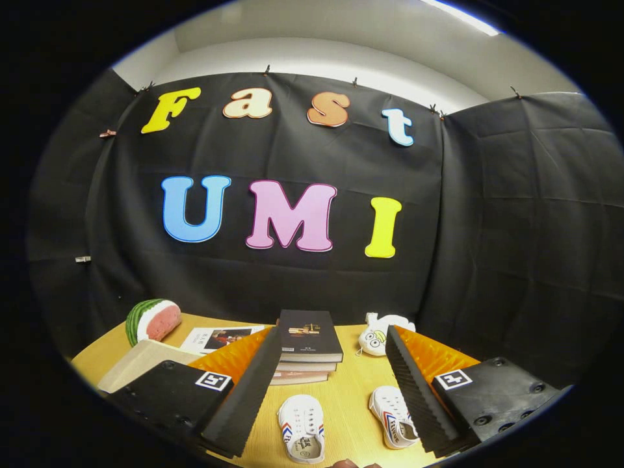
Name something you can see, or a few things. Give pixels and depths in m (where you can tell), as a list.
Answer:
- small white plush toy (380,335): 0.534 m
- beige box (140,368)
- wooden table (344,396): 0.345 m
- printed sheet (220,337): 0.514 m
- watermelon-slice toy (153,320)

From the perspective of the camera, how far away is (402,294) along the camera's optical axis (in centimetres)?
95.0

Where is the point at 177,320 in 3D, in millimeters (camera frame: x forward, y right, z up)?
(599, -503, -346)

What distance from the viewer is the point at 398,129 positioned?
0.929 metres

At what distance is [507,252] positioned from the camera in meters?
0.621

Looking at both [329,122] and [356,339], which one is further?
[329,122]

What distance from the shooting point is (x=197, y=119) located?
753 millimetres

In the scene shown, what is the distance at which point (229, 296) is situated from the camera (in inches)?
32.44

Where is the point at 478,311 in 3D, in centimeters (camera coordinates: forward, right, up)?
(68.8, 74.3, -40.4)

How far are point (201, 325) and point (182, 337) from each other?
0.110 meters

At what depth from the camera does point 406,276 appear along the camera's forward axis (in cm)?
94.9

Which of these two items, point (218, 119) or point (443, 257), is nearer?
point (218, 119)

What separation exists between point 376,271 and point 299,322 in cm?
49.5

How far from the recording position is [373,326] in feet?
1.888

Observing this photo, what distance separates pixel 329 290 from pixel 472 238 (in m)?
0.749

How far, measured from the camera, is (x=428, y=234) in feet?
3.194

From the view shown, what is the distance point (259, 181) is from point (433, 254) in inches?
36.78

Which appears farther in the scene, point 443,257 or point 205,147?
point 443,257
